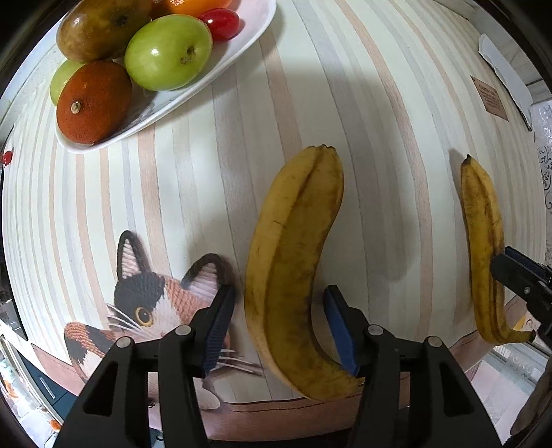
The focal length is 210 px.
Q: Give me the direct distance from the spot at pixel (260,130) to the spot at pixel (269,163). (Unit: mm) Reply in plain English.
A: The 3D distance between the spot at pixel (260,130) and the spot at pixel (269,163) comes to 22 mm.
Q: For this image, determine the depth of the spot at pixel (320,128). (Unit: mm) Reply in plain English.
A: The z-distance from the camera to the spot at pixel (320,128) is 118 mm.
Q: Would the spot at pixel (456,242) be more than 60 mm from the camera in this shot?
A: yep
